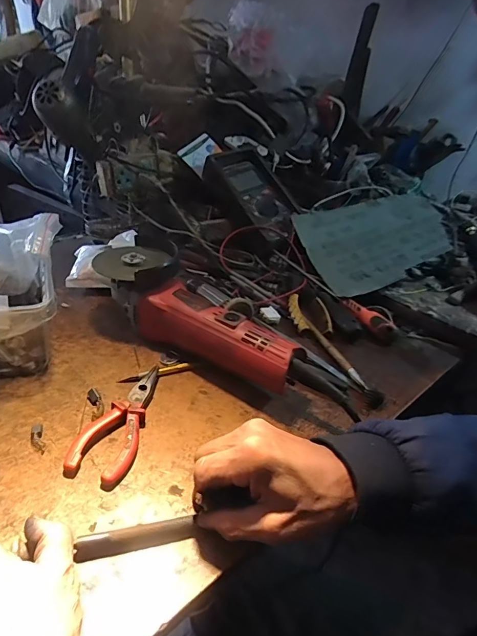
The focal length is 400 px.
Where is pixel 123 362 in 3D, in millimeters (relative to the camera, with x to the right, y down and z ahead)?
(-135, 52, 450)

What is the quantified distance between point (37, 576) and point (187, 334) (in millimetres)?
273

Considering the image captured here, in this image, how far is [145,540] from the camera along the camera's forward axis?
28.1cm

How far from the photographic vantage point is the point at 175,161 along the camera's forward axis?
2.411 feet

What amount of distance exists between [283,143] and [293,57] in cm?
30.3

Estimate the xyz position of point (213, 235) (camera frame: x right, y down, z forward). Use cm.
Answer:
(-4.8, -14.5, 73.3)

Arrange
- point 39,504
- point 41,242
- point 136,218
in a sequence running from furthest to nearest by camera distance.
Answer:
point 136,218 > point 41,242 > point 39,504

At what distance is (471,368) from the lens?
0.571m

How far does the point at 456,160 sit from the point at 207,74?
0.587 meters

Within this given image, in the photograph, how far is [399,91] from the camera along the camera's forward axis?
1018 mm

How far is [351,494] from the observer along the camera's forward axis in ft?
0.913

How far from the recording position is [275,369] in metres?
0.400

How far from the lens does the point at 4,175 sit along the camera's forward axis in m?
1.313

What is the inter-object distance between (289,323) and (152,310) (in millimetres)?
197

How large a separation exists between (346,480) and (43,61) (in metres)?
1.195

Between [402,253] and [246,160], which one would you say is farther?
[246,160]

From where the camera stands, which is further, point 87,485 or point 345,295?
point 345,295

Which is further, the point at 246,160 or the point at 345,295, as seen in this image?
the point at 246,160

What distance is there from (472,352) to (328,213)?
317mm

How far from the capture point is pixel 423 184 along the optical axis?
96.1cm

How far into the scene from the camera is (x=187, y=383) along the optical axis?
0.437 meters

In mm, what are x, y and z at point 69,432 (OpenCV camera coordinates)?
(-159, 108, 354)

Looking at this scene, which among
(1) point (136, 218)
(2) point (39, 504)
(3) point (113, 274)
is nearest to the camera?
(2) point (39, 504)
